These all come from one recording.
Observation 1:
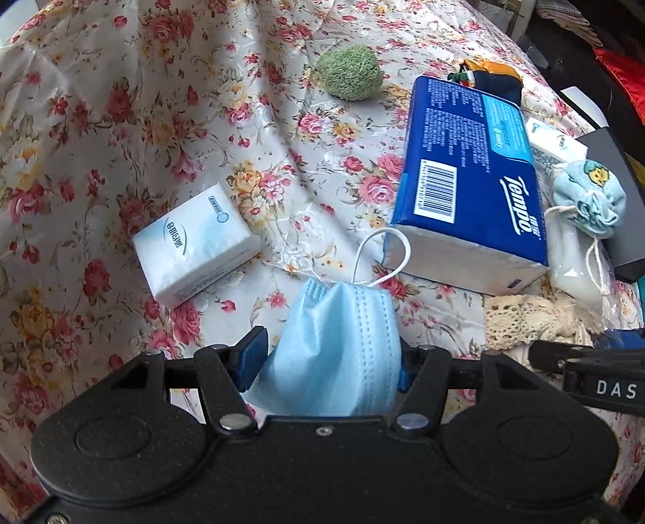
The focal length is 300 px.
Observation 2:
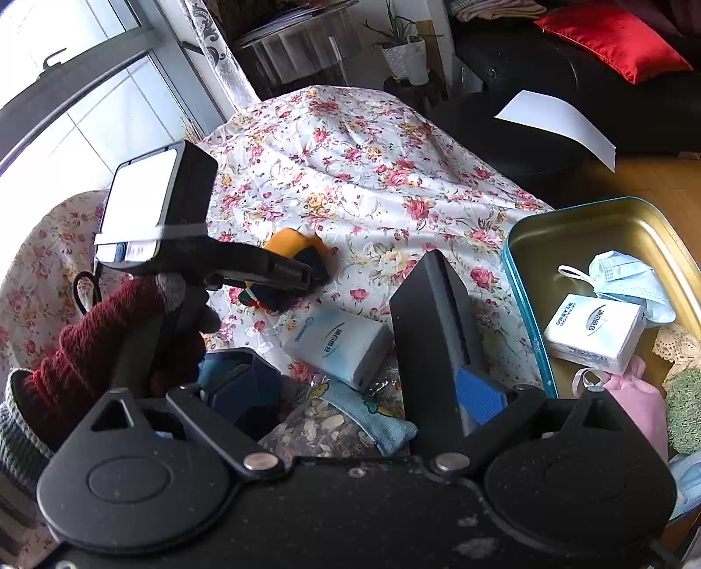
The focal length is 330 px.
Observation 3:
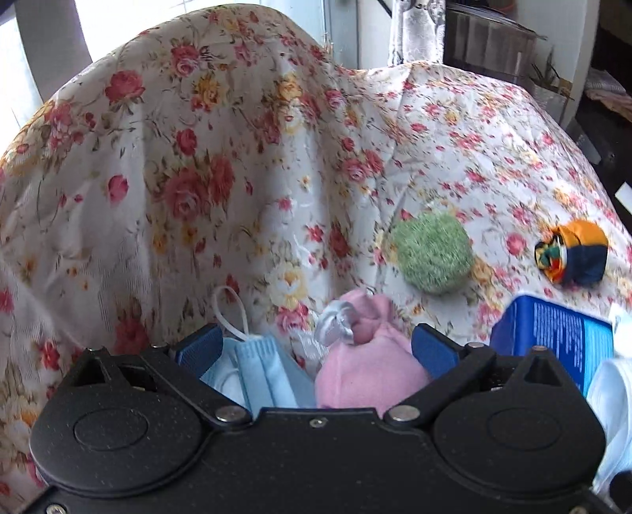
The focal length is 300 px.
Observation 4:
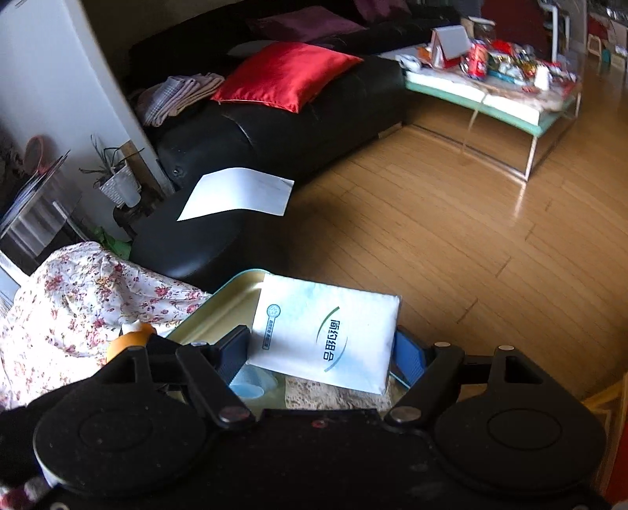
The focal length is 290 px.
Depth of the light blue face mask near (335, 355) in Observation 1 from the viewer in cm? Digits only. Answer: 10.9
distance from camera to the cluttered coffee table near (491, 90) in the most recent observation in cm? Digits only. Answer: 72.1
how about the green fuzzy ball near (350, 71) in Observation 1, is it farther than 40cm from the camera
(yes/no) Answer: no
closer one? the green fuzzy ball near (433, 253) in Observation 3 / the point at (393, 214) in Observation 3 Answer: green fuzzy ball near (433, 253) in Observation 3
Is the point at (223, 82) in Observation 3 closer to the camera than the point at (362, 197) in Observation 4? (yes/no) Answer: yes
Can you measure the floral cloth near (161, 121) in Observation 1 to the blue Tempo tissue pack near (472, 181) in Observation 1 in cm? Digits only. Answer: 20.8
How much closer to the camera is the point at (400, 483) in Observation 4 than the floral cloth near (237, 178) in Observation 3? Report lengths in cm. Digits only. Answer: 13.2
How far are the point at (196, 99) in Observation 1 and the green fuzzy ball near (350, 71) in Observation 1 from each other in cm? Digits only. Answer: 13.0
